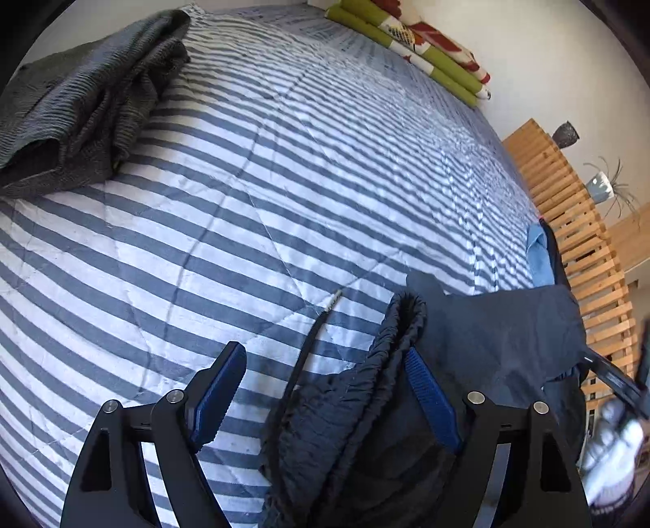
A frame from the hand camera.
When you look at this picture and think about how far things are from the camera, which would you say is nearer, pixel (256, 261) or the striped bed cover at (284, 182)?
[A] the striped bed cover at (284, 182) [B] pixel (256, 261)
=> B
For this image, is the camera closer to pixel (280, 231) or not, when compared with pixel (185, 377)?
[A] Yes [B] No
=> B
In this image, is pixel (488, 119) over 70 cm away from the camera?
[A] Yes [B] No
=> A
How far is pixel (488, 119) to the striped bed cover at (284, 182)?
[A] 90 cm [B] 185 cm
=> B
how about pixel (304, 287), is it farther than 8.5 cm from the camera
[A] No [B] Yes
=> B
